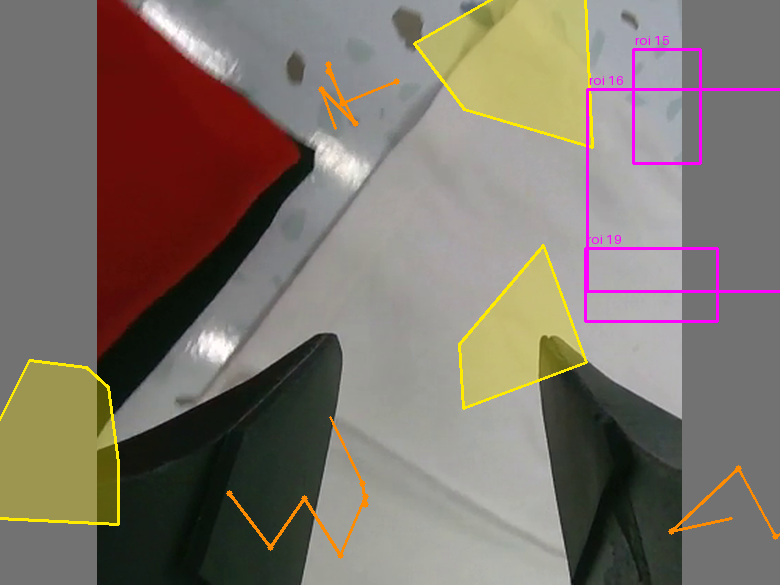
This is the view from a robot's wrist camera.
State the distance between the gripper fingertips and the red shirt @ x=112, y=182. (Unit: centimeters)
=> 9.7
